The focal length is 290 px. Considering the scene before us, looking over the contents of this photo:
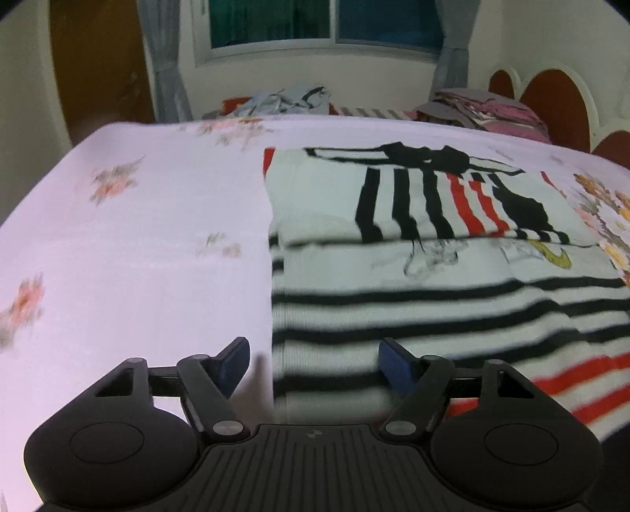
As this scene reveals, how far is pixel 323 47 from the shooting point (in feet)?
4.839

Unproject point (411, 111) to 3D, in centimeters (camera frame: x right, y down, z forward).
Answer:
(64.5, -109.4, 172.0)

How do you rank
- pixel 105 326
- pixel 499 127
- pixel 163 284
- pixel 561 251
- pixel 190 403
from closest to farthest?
pixel 190 403
pixel 105 326
pixel 163 284
pixel 561 251
pixel 499 127

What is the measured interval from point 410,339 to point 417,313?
0.082 feet

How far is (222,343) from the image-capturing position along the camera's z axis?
18.8cm

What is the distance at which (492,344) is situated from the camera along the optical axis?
0.185 meters

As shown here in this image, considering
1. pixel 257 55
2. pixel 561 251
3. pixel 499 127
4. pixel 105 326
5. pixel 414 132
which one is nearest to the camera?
pixel 105 326

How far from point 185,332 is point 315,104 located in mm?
1453

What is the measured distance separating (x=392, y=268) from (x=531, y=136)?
4.066 ft

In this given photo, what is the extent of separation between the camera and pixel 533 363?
0.553 feet

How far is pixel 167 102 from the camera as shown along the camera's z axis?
1.443 m

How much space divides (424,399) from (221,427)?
0.054m

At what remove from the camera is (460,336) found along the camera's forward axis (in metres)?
0.191

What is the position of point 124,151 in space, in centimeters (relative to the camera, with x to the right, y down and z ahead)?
(-36.3, -22.5, 43.3)

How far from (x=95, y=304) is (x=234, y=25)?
6.530ft

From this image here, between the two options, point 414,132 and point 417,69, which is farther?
point 417,69

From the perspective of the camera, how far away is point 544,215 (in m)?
0.311

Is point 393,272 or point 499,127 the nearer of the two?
point 393,272

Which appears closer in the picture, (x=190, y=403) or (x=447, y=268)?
(x=190, y=403)

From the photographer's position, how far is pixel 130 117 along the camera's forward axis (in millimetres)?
1543

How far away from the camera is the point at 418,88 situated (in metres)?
1.655

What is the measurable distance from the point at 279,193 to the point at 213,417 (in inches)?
11.22

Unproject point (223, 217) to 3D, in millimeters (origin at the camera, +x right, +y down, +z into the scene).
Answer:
(-97, -56, 291)
